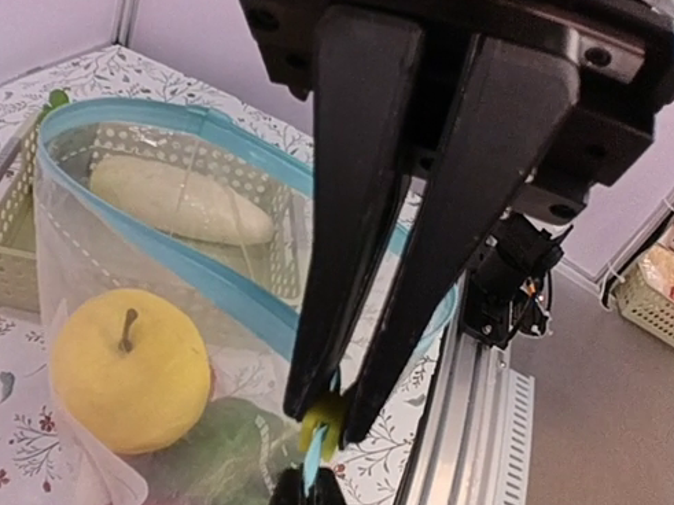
[request] Estimate, in the real 3D scene, the distance from the spot at <604, 409> to the spot at <573, 251>.
[reply] approximately 318 mm
[request] Estimate how far from the lens the spot at <573, 251> is.
[reply] approximately 765 mm
[request] Estimate how far from the lens the spot at <313, 350> is.
[reply] approximately 84 mm
[request] Can you tell how far the spot at <641, 191> is from the camera?
[reply] approximately 663 mm
[request] In this image, which is closer: the spot at <338, 405> or the spot at <33, 139>?
[reply] the spot at <338, 405>
[request] What's the 3D distance the spot at <346, 45> to the spot at <641, 191>?
[reply] approximately 774 mm
[request] Depth reading at the spot at <604, 409>?
[reply] approximately 534 mm
